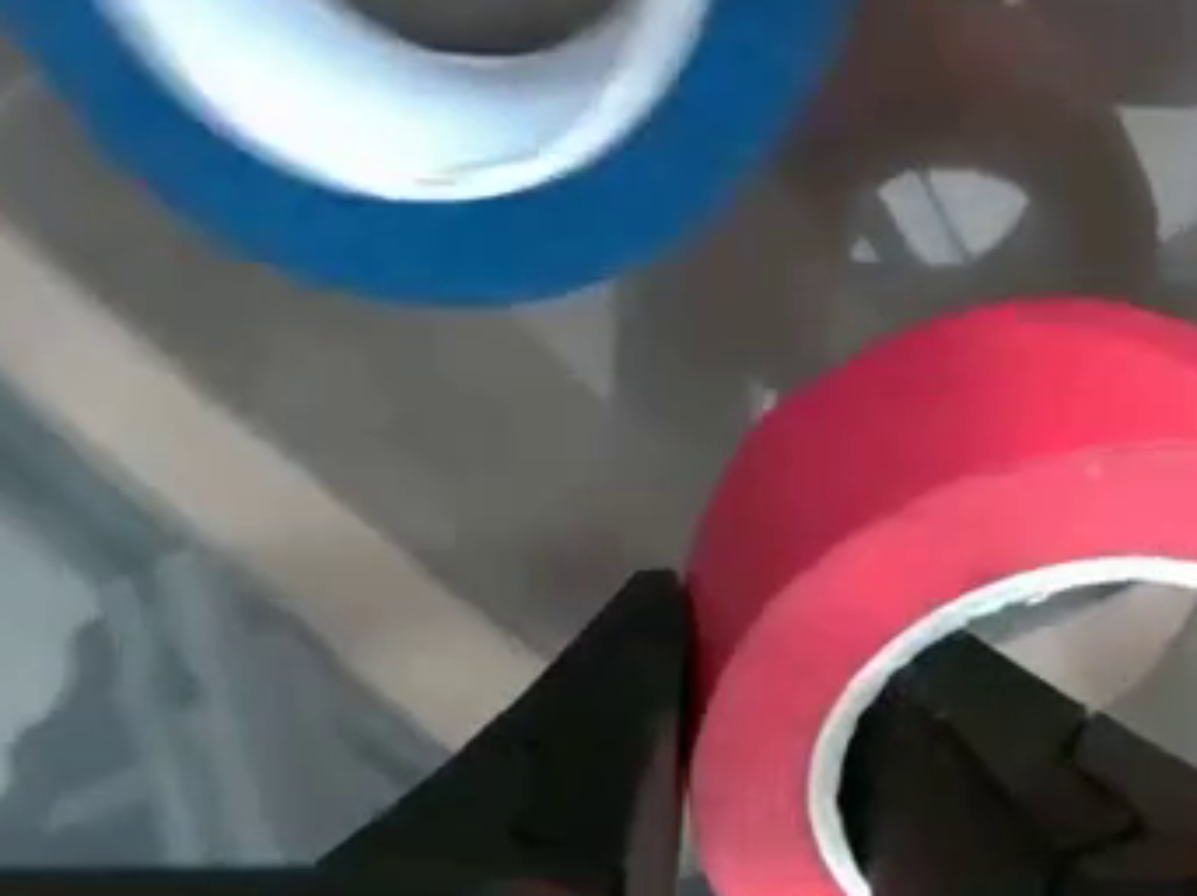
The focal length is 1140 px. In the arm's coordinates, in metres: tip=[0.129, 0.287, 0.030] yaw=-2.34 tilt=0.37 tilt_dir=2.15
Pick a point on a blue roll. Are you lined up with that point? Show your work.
Blue roll: at (400, 26)
Going straight down, the gripper lands at: (787, 635)
Gap right in the picture ≈ -0.040 m
Gap up in the picture ≈ 0.044 m
Picture right, in the arm's axes = (cos(yaw), sin(yaw)) = (cos(-2.34), sin(-2.34)) = (-0.696, -0.718)
Picture up, in the arm's axes = (-sin(yaw), cos(yaw)) = (0.718, -0.696)
Move = gap right · picture right + gap up · picture up = -0.040 · (-0.696, -0.718) + 0.044 · (0.718, -0.696) = (0.059, -0.002) m
New position = tip + move = (0.129, 0.287) + (0.059, -0.002) = (0.188, 0.285) m
Length of the move = √(0.059² + (-0.002)²) = 0.059 m
Lined up (within 0.02 m)? 0.059 ≥ 0.02, so no
